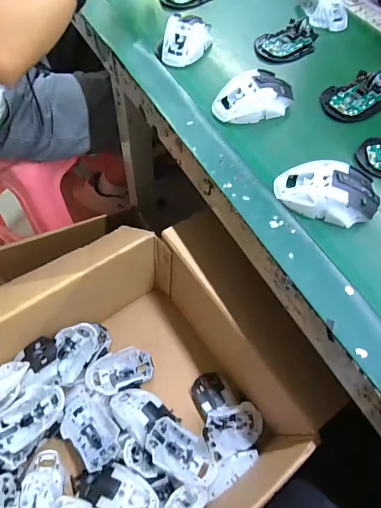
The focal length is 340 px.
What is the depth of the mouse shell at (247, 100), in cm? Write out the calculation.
Endpoints: (211, 107), (291, 88)
Real size ≈ 11.3 cm
Apparent size = √((291 - 211)² + (107 - 88)²) = 82 px
Distance = focal length · real size / apparent size = 340 · 11.3 / 82 = 46.9 cm
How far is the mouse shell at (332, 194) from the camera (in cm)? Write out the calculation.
Endpoints: (275, 178), (379, 207)
Real size ≈ 12.5 cm
Apparent size = √((379 - 275)² + (207 - 178)²) = 108 px
Distance = focal length · real size / apparent size = 340 · 12.5 / 108 = 39.4 cm
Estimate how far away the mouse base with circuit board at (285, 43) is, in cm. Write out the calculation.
Endpoints: (259, 58), (313, 29)
Real size ≈ 10.0 cm
Apparent size = √((313 - 259)² + (58 - 29)²) = 61 px
Distance = focal length · real size / apparent size = 340 · 10.0 / 61 = 55.7 cm
